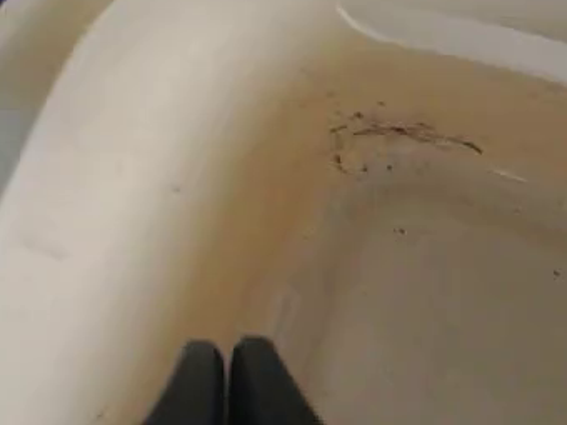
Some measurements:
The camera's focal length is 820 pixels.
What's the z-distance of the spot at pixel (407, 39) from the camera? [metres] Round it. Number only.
0.22

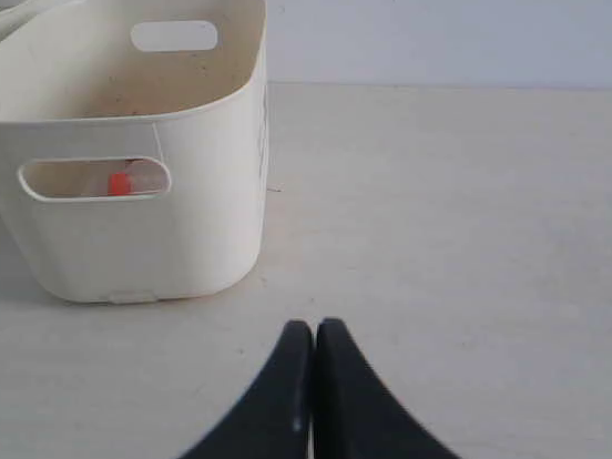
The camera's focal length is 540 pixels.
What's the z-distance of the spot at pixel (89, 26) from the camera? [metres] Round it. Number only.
0.48

